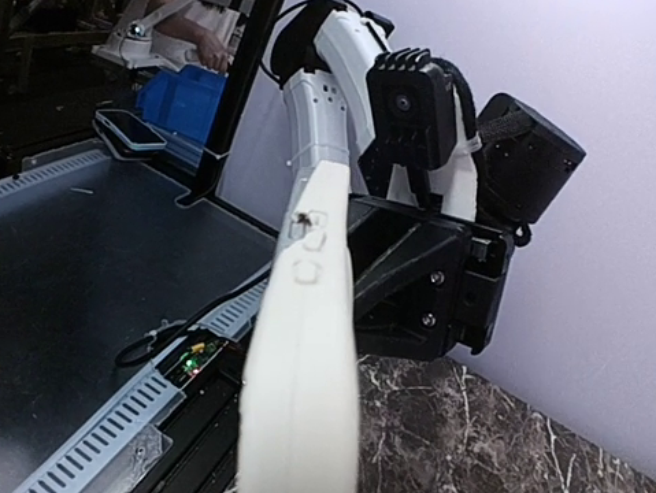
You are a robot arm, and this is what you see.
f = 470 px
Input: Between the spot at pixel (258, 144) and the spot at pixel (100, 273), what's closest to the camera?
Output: the spot at pixel (100, 273)
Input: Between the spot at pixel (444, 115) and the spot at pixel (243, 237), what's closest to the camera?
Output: the spot at pixel (444, 115)
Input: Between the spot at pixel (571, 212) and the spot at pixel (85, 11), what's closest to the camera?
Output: the spot at pixel (571, 212)
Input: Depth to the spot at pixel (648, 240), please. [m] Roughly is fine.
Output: 0.55 meters
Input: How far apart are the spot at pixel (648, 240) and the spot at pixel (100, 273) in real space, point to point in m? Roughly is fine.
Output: 0.71 meters
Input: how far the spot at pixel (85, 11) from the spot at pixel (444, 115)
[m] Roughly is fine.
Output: 4.12 meters
